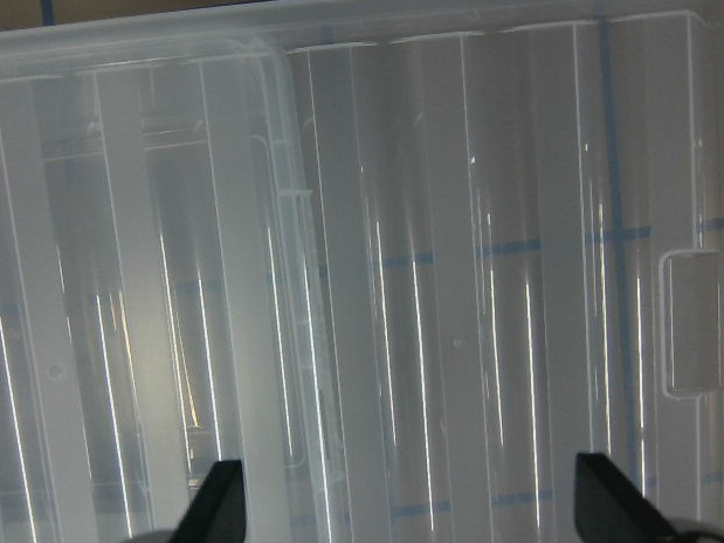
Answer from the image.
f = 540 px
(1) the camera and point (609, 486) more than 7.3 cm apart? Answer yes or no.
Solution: Yes
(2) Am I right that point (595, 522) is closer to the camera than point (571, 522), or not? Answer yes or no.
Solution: Yes
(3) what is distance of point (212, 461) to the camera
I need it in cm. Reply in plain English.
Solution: In camera coordinates, point (212, 461) has a depth of 31.9 cm.
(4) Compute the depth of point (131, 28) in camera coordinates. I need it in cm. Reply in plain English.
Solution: The z-distance from the camera to point (131, 28) is 30.4 cm.
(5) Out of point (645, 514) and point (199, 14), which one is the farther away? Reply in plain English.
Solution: As for point (645, 514) and point (199, 14), the farther away is point (199, 14).
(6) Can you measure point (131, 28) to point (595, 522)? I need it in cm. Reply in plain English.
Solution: In the real scene, point (131, 28) and point (595, 522) are separated by 32.1 cm, point to point.
